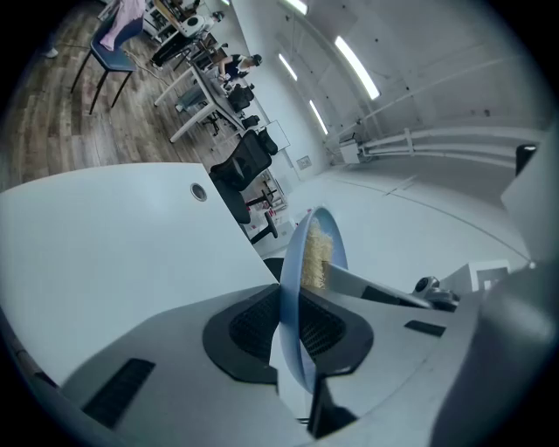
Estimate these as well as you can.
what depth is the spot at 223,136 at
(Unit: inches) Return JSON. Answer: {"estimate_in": 119}
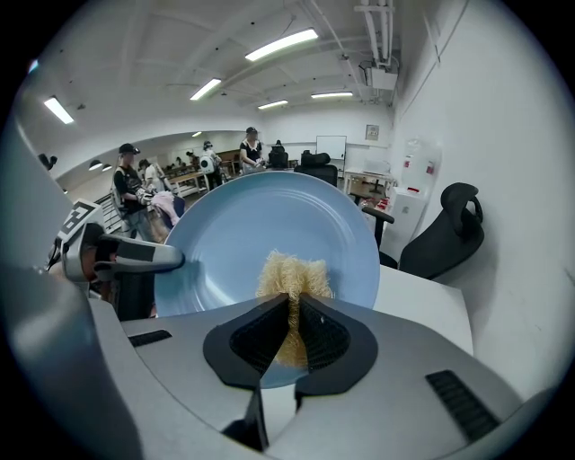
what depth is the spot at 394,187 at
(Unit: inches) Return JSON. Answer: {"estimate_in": 43}
